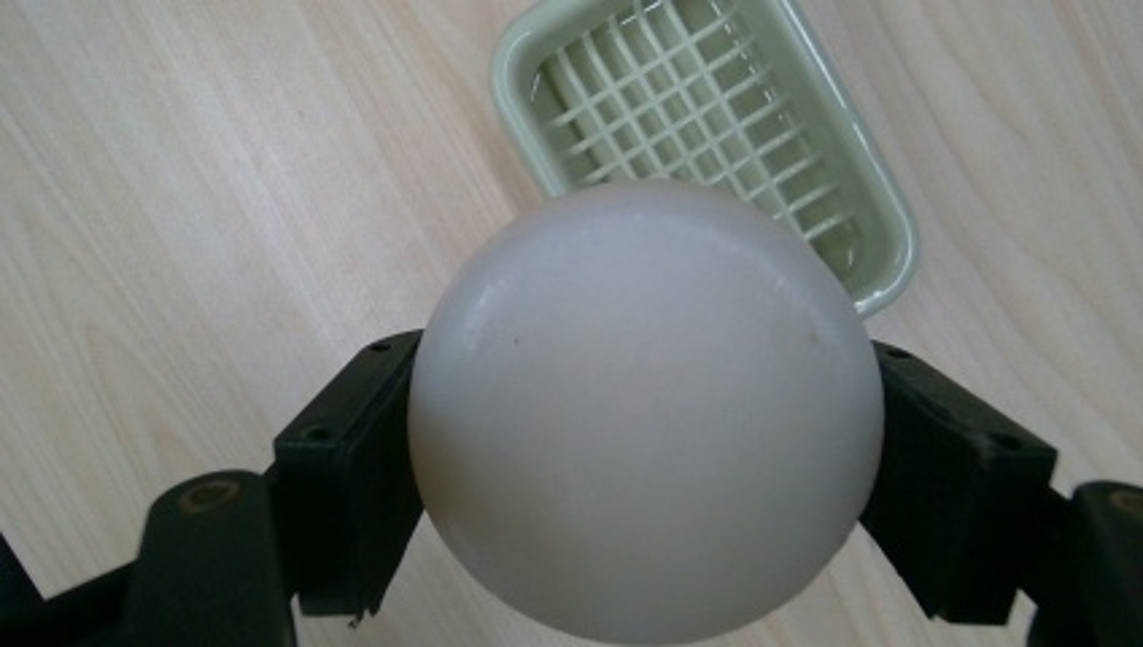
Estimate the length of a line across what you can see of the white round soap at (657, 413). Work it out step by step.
Real span ≈ 6.2 cm
Edge pixels: (411, 413), (880, 413)
Span in pixels = 880 - 411 = 469 px
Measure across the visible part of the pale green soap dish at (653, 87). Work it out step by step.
Real span ≈ 11.4 cm
Edge pixels: (506, 34), (891, 182)
Span in pixels = √((891 - 506)² + (182 - 34)²) = 412 px
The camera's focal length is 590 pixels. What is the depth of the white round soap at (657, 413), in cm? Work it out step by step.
Distance = focal length · real span / span in pixels = 590 · 6.2 / 469 = 7.8 cm
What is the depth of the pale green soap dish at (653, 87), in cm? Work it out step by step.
Distance = focal length · real span / span in pixels = 590 · 11.4 / 412 = 16.3 cm
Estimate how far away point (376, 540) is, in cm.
7.3
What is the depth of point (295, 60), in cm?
19.3
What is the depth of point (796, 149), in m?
0.174
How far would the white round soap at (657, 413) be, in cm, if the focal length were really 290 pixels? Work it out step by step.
Distance = focal length · real span / span in pixels = 290 · 6.2 / 469 = 3.8 cm
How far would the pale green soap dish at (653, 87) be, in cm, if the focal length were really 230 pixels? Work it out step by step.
Distance = focal length · real span / span in pixels = 230 · 11.4 / 412 = 6.4 cm
